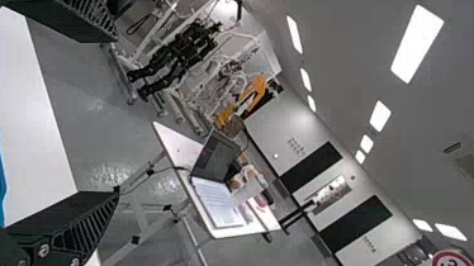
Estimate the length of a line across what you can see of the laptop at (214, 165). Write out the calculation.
True span ≈ 39.4 cm
Opposite edges: (212, 131), (220, 227)
Span in the image = sqrt((220 - 212)^2 + (227 - 131)^2) = 96 px
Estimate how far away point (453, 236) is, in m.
5.650
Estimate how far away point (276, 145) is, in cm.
771.1
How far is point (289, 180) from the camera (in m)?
7.615
